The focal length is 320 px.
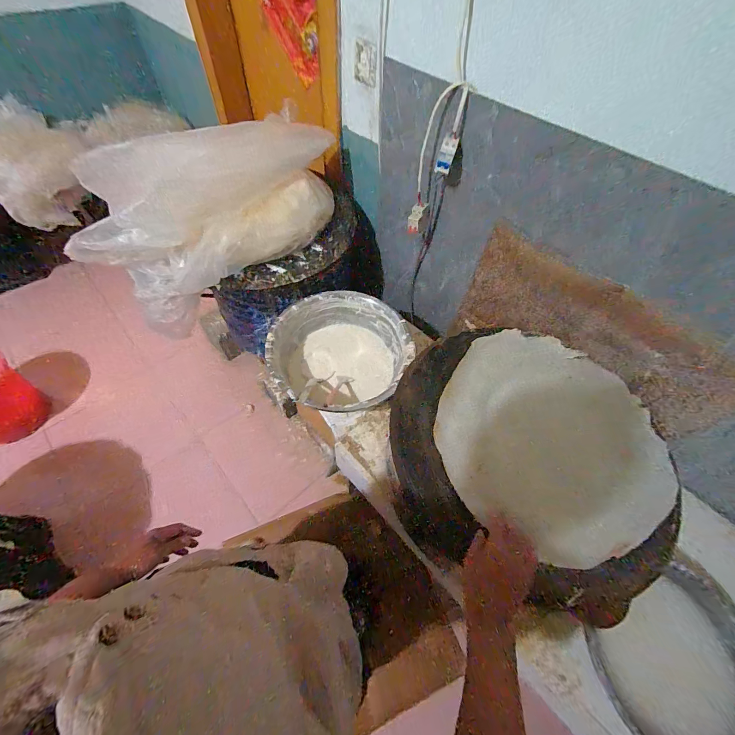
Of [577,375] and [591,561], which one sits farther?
[577,375]

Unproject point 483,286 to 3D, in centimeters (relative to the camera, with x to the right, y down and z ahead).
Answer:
(35.6, -25.0, 97.4)

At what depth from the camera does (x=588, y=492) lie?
0.574m

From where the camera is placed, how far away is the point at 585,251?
2.545 feet

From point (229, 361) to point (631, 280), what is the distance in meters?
1.501

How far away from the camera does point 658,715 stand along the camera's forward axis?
58.5cm

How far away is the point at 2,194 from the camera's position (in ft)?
4.207

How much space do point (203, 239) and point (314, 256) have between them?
290 millimetres

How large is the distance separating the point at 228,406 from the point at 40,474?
2.277ft

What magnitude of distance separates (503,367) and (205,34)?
1540 millimetres

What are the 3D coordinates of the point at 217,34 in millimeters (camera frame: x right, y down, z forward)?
(-543, -1204, 1149)

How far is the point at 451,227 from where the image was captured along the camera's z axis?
0.960m

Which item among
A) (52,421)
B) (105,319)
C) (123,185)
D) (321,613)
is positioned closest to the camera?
(321,613)

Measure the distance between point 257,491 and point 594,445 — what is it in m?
1.156

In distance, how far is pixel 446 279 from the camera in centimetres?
105.2

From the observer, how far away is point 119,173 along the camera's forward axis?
85.6 centimetres

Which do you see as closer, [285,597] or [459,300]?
[285,597]

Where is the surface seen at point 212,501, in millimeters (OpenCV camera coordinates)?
(-619, 532, 1266)

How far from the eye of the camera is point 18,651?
18.0cm

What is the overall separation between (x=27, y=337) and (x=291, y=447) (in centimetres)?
143.6

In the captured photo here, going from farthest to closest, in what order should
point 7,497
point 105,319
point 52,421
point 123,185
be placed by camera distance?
point 105,319, point 52,421, point 7,497, point 123,185

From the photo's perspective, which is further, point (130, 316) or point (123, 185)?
point (130, 316)

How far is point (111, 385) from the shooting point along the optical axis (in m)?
1.452
